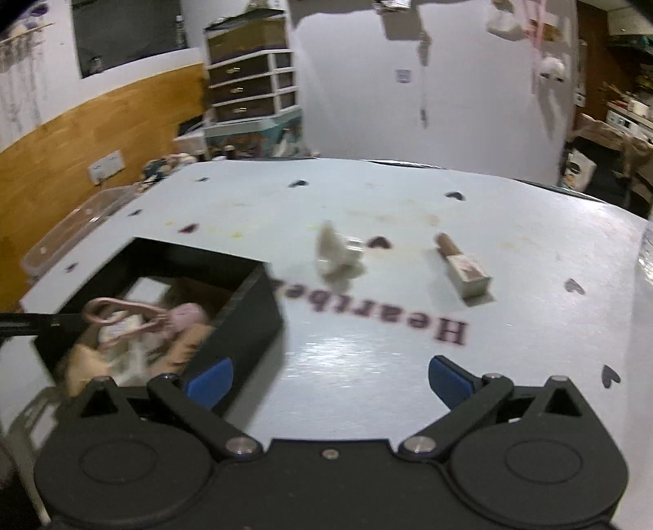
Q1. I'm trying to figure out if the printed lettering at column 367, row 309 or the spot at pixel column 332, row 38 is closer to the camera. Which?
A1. printed lettering at column 367, row 309

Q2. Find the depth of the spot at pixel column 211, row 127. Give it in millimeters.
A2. 1112

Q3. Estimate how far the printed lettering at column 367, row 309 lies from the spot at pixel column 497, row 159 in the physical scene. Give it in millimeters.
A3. 1084

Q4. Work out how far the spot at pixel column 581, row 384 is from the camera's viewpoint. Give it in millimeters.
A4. 178

